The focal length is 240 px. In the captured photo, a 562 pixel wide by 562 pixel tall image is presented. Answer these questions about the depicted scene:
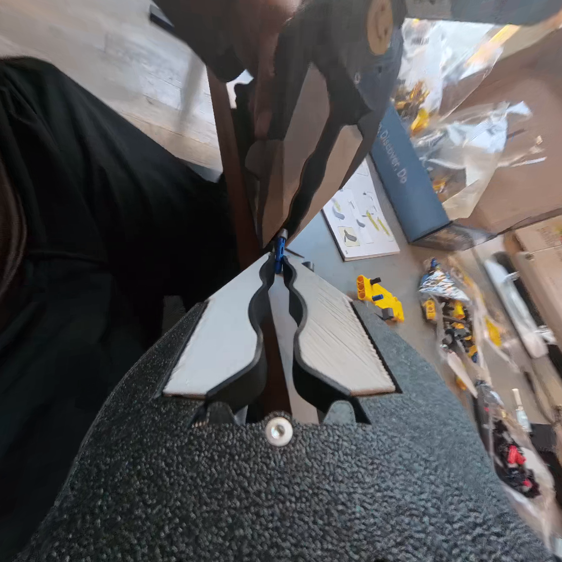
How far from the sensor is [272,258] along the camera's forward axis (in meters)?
0.132

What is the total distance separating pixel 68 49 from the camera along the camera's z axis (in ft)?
2.930

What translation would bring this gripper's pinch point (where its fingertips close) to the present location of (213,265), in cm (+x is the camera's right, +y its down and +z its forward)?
(-9.2, -0.7, 17.1)

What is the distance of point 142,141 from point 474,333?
44.6cm

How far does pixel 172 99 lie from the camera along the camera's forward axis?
3.647ft

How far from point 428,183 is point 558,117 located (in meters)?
0.377

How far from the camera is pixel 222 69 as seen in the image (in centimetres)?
19.0

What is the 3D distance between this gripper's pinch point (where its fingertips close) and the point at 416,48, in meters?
0.429

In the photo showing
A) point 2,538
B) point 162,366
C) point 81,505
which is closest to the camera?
point 81,505

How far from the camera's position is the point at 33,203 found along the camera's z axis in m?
0.179

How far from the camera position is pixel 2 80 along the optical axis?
19.0 cm

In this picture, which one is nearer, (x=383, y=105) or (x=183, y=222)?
(x=383, y=105)

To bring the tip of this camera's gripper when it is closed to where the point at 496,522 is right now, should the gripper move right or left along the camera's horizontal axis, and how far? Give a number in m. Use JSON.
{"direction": "right", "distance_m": 0.039}

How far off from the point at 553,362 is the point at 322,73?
2.703 feet

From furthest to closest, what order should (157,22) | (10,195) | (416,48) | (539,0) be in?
1. (157,22)
2. (416,48)
3. (10,195)
4. (539,0)

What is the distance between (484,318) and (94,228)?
56.0 cm

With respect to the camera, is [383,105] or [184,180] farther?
[184,180]

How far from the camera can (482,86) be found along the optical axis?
490mm

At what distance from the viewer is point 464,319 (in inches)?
11.14

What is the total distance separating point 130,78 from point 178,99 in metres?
0.197

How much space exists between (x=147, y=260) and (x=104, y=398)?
0.481 ft

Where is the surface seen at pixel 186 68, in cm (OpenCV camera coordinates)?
(-50.0, -112.3, 124.8)

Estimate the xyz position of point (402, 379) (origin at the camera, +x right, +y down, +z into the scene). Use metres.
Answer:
(0.034, 0.028, 0.067)

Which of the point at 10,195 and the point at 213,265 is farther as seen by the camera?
the point at 213,265

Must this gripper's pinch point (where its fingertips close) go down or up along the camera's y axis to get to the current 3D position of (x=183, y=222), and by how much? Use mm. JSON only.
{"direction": "up", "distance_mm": 56}

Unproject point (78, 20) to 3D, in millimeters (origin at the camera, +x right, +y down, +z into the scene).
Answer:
(-830, -1070, 968)

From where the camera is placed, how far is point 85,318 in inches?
7.07
